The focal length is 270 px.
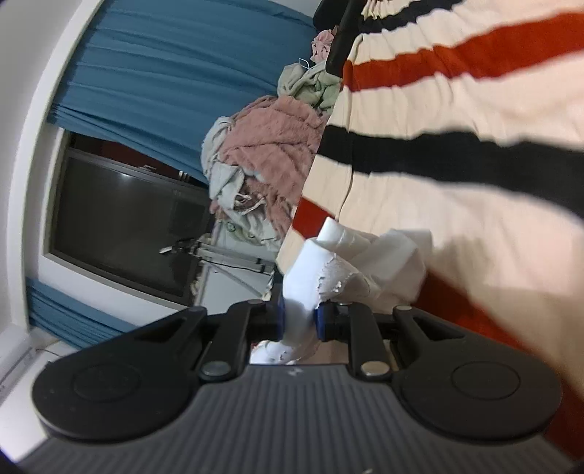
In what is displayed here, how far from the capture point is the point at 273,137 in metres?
1.21

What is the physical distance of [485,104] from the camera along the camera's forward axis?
0.24 m

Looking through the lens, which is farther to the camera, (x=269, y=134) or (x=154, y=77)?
(x=154, y=77)

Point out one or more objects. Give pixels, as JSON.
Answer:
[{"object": "dark window", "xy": [124, 218]}]

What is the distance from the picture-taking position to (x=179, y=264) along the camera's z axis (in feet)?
6.40

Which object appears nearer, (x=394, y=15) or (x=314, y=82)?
(x=394, y=15)

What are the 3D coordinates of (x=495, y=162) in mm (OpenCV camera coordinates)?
(206, -66, 220)

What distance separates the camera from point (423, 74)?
37.3 centimetres

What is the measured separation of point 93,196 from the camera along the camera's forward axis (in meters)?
1.70

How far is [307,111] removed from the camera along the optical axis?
1229 mm

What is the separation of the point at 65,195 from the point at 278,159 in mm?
1877

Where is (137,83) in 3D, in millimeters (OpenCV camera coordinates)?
(-1116, -1007, 1466)

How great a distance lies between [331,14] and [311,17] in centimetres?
34.7

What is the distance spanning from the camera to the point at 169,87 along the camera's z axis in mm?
1533

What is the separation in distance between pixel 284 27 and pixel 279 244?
156.0cm

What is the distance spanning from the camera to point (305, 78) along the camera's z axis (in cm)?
127.1

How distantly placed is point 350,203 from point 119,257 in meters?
2.03

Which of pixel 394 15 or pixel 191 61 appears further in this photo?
pixel 191 61
